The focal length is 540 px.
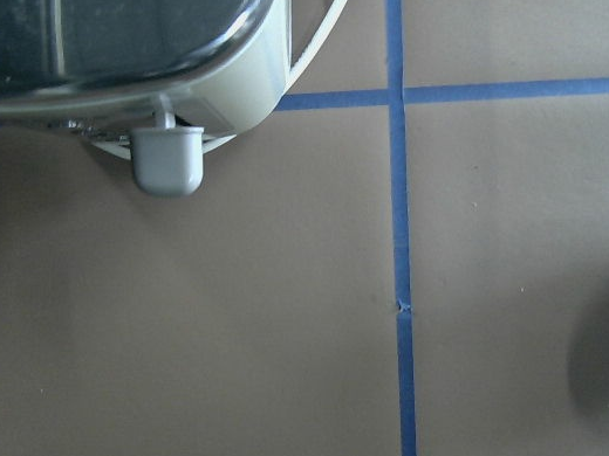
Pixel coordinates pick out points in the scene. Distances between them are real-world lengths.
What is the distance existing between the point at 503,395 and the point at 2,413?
326 mm

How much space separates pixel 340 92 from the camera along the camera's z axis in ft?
1.120

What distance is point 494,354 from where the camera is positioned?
1.157 feet

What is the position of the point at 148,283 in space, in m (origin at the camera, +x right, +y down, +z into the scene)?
(-0.100, 0.036, 0.347)

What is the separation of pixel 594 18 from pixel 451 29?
0.293 feet

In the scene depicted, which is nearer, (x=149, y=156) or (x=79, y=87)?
(x=79, y=87)

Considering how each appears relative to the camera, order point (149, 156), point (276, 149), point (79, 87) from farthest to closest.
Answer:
point (276, 149), point (149, 156), point (79, 87)

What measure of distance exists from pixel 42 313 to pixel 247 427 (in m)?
0.151

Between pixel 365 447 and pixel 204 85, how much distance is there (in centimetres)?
27.0

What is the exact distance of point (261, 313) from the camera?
0.349 metres

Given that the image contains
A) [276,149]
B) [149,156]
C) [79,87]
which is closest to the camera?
[79,87]

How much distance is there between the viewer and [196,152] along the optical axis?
0.687 feet

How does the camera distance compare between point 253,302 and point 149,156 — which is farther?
point 253,302

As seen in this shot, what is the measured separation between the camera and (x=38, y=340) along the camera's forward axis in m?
0.347

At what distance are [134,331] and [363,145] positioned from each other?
0.619ft

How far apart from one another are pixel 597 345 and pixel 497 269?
0.084 metres

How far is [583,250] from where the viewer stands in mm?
349

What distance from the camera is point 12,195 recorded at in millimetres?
342

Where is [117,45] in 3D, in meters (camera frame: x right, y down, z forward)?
(-0.054, -0.053, 0.160)

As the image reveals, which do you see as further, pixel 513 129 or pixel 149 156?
pixel 513 129

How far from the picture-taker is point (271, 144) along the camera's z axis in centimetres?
34.3

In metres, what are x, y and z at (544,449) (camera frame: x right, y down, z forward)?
(0.158, 0.147, 0.357)

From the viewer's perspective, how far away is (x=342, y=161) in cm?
34.4
